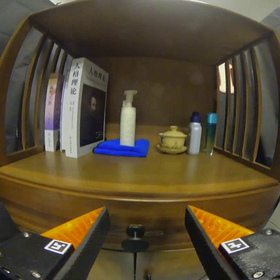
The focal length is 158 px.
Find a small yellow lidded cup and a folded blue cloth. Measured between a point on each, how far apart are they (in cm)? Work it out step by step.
Small yellow lidded cup: pixel (172, 140), depth: about 42.2 cm
Folded blue cloth: pixel (123, 148), depth: about 39.7 cm
Gap across the image: about 13.2 cm
Depth gap = 42.2 - 39.7 = 2.5 cm
Distance = sqrt(gap across the image^2 + depth gap^2) = sqrt(13.2^2 + 2.5^2) = 13.4 cm
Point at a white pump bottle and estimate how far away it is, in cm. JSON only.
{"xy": [128, 119], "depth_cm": 42.6}
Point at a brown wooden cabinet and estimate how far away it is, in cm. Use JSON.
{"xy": [141, 189], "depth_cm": 21.0}
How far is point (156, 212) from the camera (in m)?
0.19
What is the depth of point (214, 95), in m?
0.53
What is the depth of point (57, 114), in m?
0.36
